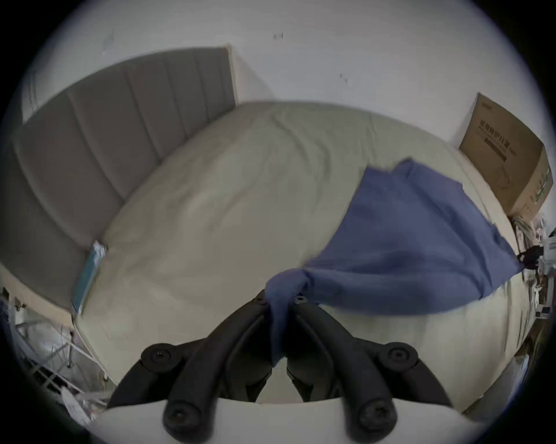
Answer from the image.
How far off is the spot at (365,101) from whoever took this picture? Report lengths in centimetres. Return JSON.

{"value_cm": 65.7}

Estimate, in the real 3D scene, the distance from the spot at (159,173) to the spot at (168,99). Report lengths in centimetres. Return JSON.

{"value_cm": 27.1}

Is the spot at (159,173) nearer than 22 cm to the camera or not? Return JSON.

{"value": false}

